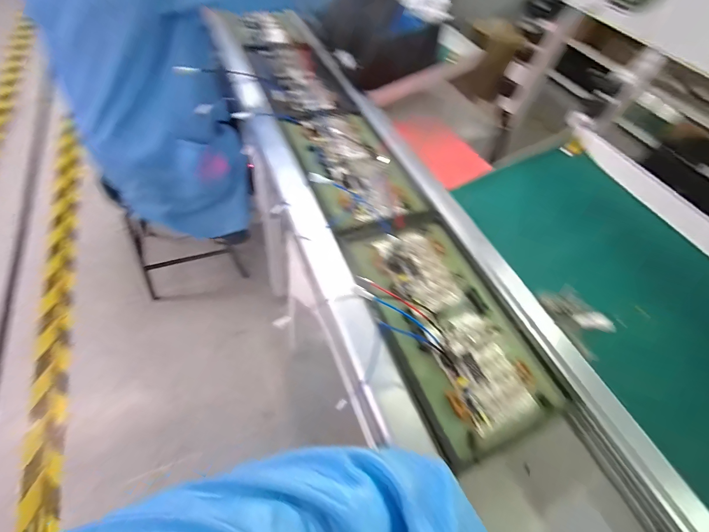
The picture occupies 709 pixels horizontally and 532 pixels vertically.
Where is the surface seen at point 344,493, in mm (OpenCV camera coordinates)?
(-7, 154, 217)

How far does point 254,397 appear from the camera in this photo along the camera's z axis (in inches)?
41.86

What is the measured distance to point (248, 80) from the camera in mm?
665

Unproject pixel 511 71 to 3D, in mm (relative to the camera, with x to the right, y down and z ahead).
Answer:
(427, -529, 868)

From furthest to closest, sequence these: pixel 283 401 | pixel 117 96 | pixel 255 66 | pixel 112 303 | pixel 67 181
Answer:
pixel 67 181 > pixel 112 303 > pixel 283 401 > pixel 255 66 > pixel 117 96

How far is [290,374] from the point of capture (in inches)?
42.51

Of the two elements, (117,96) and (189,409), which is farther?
(189,409)

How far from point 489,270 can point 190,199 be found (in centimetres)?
77.9

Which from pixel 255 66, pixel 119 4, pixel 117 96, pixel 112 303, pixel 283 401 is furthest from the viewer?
pixel 112 303

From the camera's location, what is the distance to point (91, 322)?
1114mm

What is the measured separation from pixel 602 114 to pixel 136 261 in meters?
1.51

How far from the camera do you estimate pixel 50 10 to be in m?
0.62

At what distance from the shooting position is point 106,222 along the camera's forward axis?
1.33m

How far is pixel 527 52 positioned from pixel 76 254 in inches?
66.67

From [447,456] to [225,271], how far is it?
1.12m

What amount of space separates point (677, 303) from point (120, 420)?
1479 mm

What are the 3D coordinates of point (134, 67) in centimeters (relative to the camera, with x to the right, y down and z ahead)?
(-48.0, -43.4, 69.8)

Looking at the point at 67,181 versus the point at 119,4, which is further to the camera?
the point at 67,181

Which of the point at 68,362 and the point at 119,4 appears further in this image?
the point at 68,362

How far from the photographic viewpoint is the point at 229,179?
36.29 inches

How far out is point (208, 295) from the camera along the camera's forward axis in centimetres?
124.2

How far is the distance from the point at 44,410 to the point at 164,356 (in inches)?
13.31

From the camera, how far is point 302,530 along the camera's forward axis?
0.19 metres
